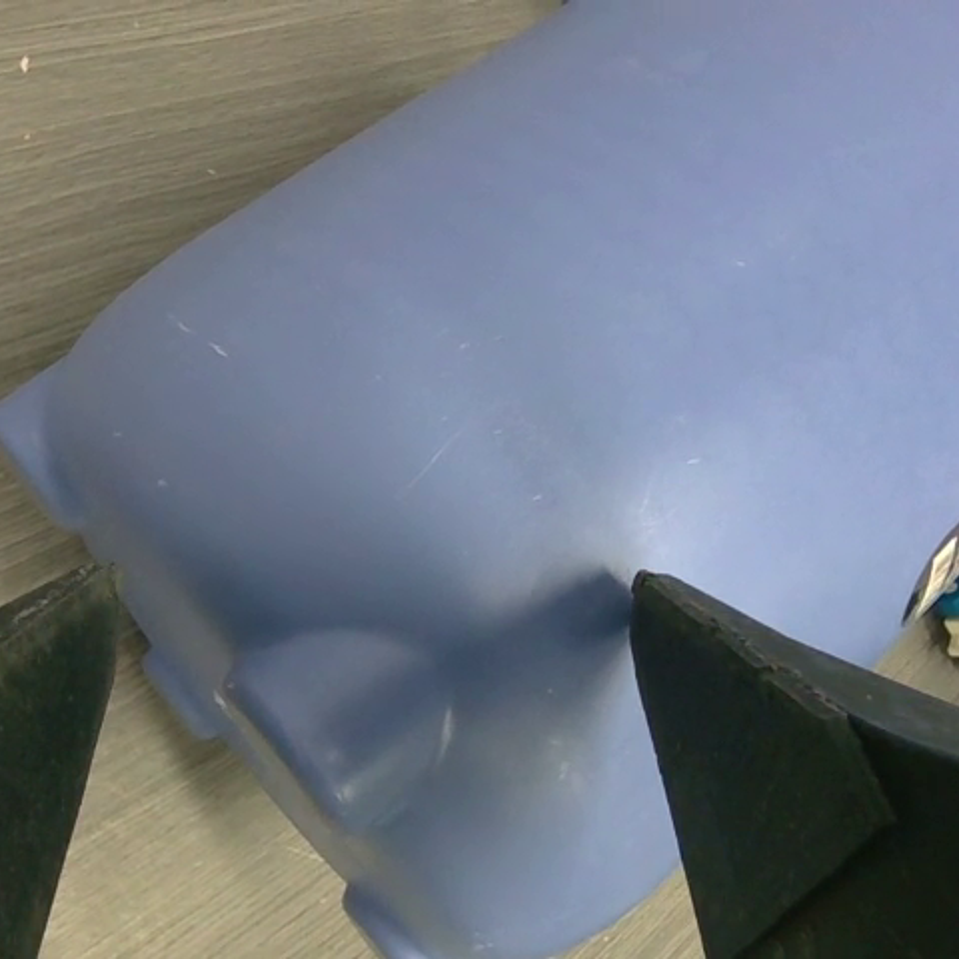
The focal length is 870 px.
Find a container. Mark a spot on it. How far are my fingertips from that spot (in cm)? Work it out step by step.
Where the fingertips would meet: pixel (372, 588), depth ≈ 14.9 cm
Container: pixel (650, 318), depth ≈ 16.5 cm
Forward = object depth - fingertip depth = 16.5 - 14.9 = 1.6 cm
Right of the fingertips ≈ 5.3 cm
Down from the fingertips ≈ -5.0 cm
Total distance = sqrt(forward^2 + right^2 + down^2) = sqrt(1.6^2 + 5.3^2 + (-5.0)^2) = 7.5 cm
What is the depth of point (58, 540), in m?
0.302
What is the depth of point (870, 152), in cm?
19.0
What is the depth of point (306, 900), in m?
0.329
